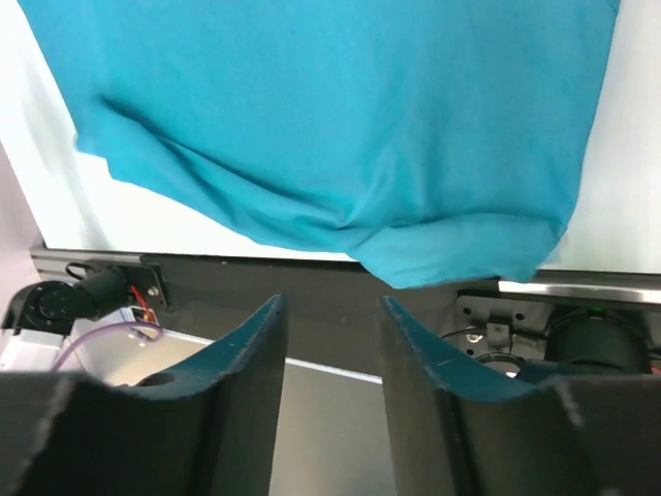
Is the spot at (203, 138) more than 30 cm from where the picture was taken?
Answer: yes
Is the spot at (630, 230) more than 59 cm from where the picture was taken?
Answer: no
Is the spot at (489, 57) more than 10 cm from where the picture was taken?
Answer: yes
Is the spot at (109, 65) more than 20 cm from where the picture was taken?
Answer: yes
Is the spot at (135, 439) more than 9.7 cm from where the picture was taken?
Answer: no
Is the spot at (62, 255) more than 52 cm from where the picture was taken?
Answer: yes
